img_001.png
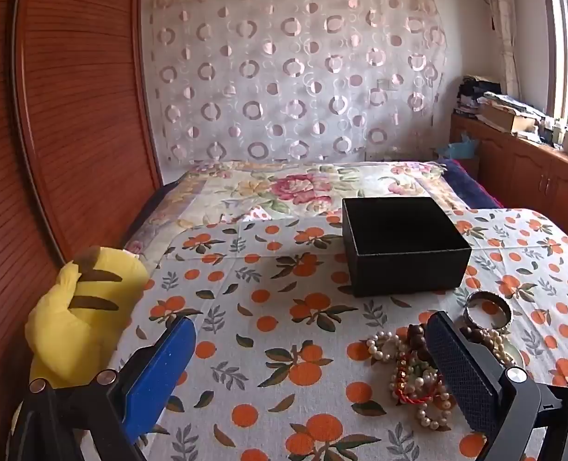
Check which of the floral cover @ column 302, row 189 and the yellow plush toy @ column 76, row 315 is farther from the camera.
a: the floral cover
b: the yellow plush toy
a: the floral cover

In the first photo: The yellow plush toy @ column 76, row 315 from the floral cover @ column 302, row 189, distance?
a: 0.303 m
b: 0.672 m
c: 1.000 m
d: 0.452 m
c: 1.000 m

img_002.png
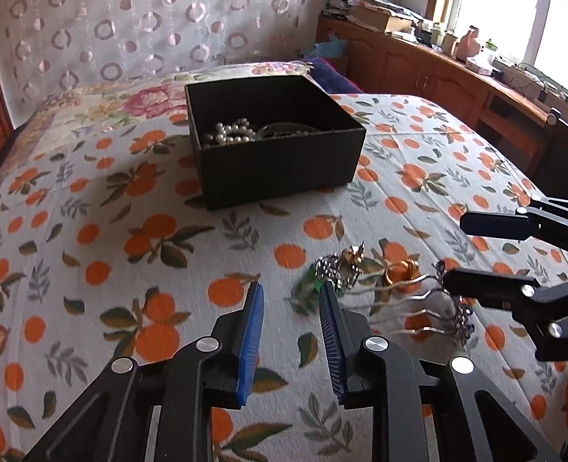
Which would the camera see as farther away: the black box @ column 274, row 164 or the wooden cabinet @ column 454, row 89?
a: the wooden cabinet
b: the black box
a: the wooden cabinet

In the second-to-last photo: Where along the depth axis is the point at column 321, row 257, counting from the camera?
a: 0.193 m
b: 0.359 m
b: 0.359 m

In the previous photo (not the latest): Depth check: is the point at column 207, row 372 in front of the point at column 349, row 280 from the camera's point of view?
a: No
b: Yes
b: Yes

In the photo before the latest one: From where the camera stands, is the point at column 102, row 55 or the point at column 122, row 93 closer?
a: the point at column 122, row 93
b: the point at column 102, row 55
b: the point at column 102, row 55

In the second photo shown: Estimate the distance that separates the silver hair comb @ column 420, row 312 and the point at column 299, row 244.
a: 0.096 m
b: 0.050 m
a: 0.096 m

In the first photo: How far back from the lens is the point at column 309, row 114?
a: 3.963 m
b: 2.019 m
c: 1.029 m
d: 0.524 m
b: 2.019 m

